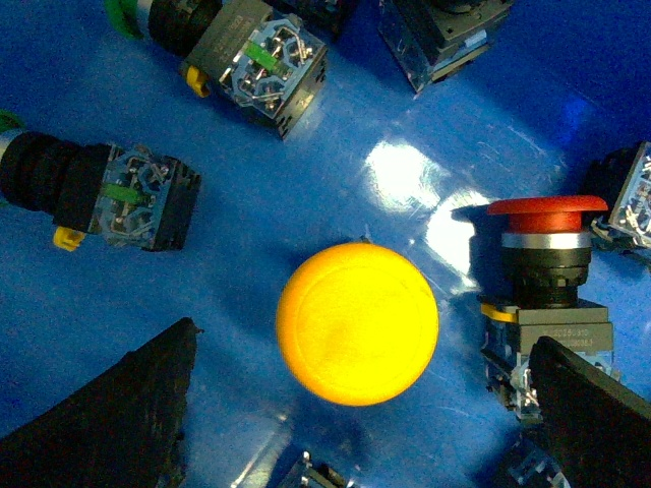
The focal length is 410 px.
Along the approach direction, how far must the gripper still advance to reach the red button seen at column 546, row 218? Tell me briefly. 0.043 m forward.
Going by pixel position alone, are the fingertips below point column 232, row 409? No.
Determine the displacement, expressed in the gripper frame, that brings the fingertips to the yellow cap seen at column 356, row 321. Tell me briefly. I'd say 0.002 m to the left, 0.012 m up and 0.009 m back.
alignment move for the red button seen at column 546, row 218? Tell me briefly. Shift it 0.064 m to the right and 0.012 m up.
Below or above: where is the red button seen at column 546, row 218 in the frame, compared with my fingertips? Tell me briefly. In the frame, the red button seen at column 546, row 218 is above the fingertips.
